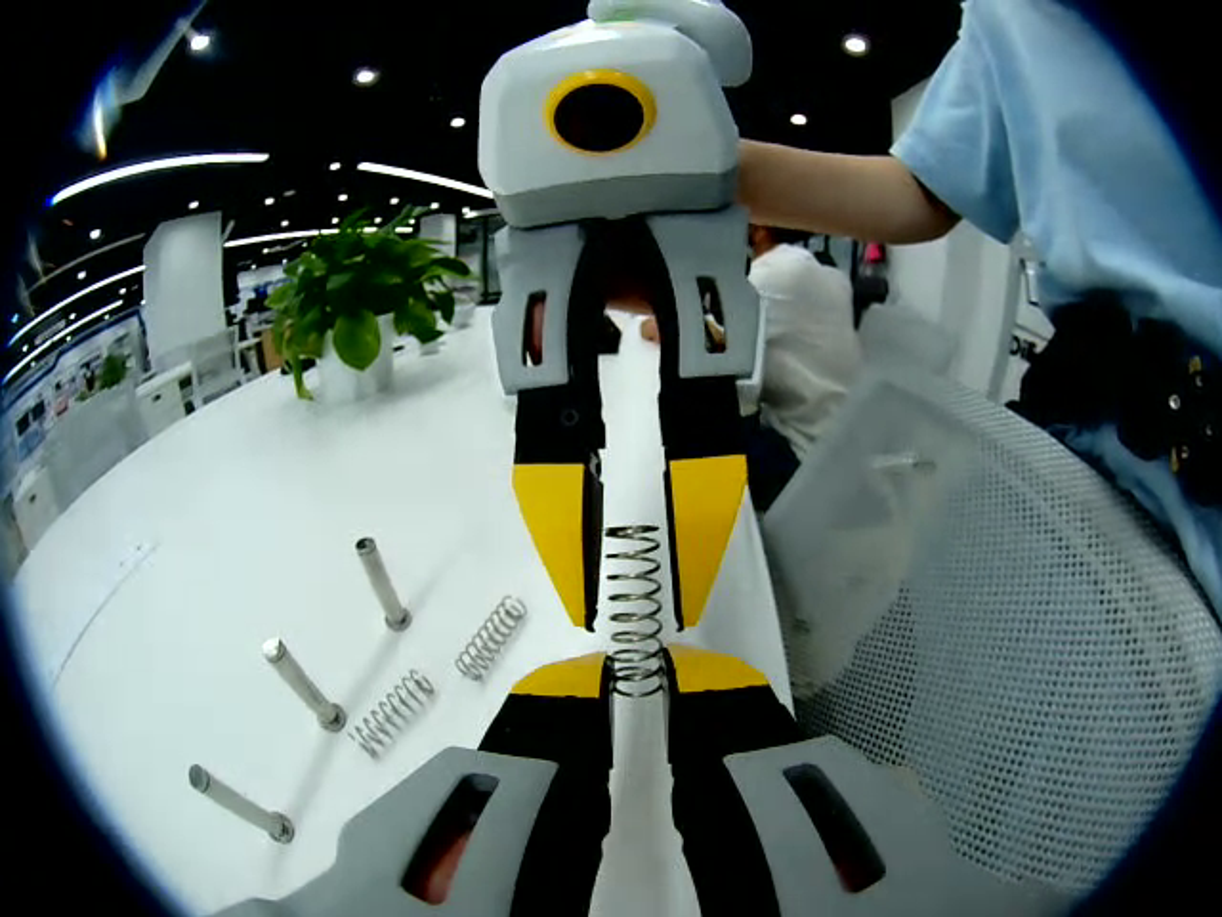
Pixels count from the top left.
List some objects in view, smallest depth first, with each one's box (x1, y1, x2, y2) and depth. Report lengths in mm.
1. metal bolt: [355, 537, 412, 630], 192 mm
2. green potted plant: [267, 206, 470, 399], 422 mm

